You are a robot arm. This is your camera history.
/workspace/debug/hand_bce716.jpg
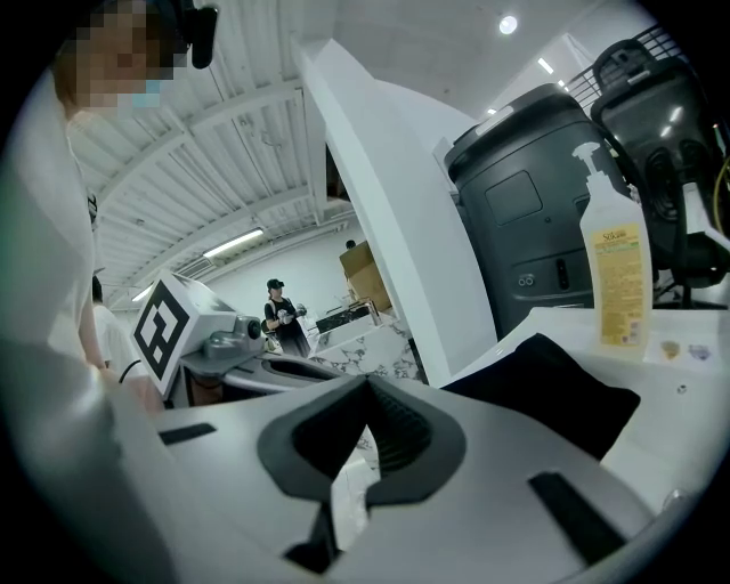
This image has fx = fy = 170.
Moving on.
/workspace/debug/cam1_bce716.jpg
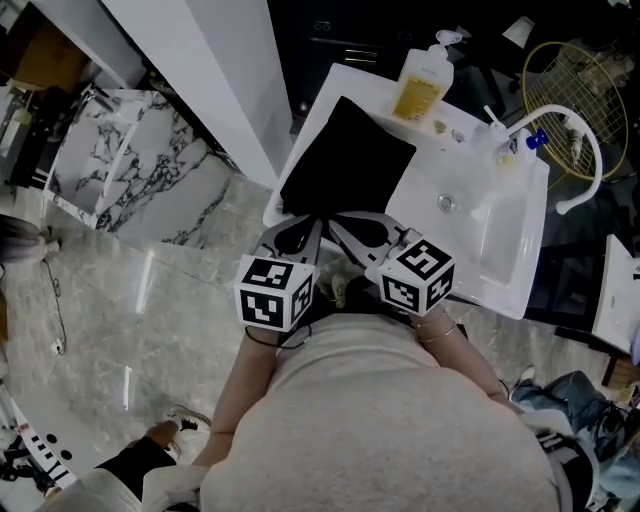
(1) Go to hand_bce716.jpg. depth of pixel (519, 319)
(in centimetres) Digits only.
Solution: 48.3
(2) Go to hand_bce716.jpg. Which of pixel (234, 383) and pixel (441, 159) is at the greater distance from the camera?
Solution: pixel (441, 159)
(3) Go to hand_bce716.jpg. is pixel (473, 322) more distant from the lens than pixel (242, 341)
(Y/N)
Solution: Y
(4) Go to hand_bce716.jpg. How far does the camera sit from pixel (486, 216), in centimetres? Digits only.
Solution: 49.1
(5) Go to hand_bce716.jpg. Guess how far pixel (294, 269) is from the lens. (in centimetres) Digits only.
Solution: 364.1
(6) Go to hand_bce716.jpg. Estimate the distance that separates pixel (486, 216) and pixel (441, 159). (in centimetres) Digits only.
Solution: 180.8
